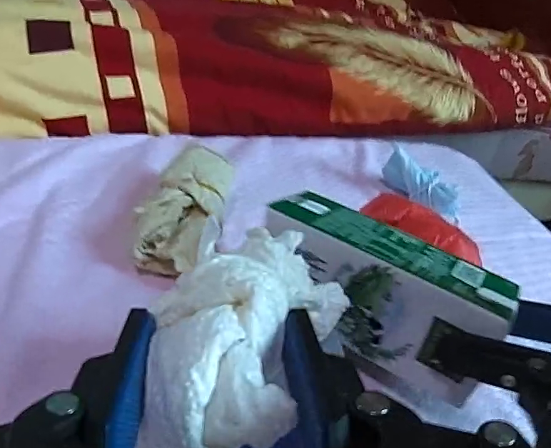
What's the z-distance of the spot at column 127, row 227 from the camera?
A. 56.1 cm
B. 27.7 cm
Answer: B.
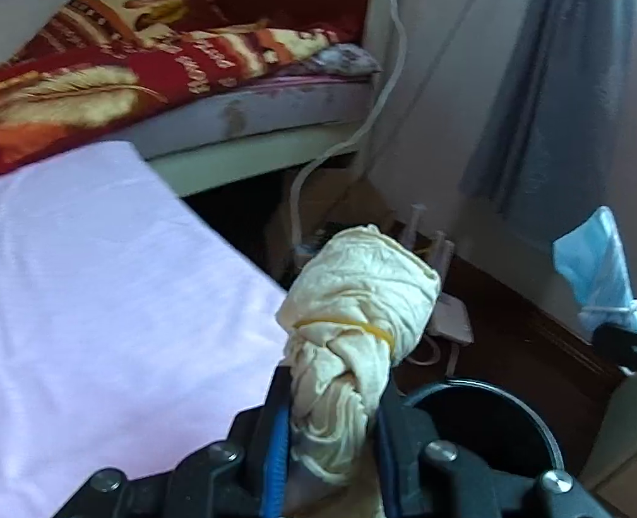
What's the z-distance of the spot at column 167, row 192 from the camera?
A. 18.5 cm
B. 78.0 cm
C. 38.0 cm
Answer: C.
